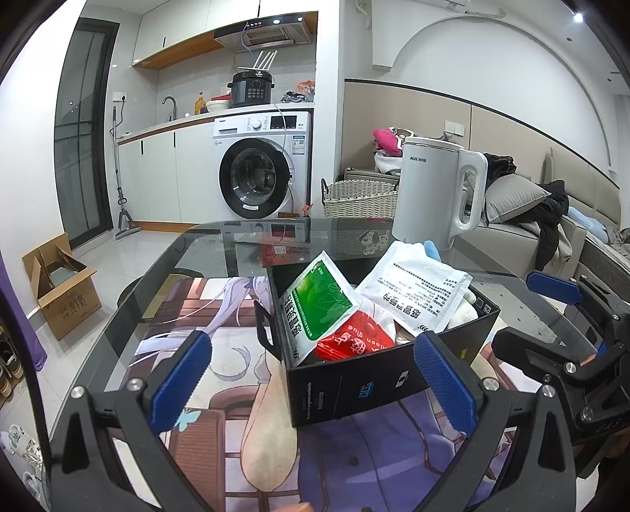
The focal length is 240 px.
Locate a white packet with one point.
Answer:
(417, 284)

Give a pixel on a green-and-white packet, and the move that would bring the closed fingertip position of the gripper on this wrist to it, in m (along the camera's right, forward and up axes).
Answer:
(319, 303), offset (0.004, 0.043, 0.004)

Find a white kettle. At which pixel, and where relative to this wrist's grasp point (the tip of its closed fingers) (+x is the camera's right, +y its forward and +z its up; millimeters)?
(437,193), offset (240, 282, 167)

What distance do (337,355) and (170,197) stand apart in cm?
194.2

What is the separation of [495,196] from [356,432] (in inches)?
59.27

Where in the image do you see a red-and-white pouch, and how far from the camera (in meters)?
(354, 339), 0.141 meters

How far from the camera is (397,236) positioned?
0.505 meters

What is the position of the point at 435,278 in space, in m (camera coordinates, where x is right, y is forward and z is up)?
(0.103, 0.187, -0.014)

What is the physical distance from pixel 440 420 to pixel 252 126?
4.821 ft

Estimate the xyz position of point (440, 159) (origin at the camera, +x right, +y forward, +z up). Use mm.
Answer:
(239, 381, 193)

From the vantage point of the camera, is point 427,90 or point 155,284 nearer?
point 155,284

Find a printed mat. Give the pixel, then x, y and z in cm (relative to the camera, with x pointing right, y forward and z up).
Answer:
(213, 311), at (-11.8, 26.3, -5.9)

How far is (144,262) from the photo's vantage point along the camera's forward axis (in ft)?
4.303

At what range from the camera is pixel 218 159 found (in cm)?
132.2

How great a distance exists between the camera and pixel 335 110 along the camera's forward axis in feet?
3.778

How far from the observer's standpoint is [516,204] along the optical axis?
100.5 cm

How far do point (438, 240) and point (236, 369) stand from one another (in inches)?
17.26

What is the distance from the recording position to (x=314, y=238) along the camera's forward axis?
50.0cm

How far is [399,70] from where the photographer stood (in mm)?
1365

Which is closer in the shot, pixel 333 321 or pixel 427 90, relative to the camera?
pixel 333 321

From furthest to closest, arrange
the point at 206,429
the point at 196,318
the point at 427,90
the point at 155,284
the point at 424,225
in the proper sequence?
the point at 427,90, the point at 424,225, the point at 155,284, the point at 196,318, the point at 206,429

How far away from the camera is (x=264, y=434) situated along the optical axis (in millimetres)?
139

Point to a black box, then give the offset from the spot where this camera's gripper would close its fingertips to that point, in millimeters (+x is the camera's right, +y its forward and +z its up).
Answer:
(378, 390), offset (45, 17, -55)
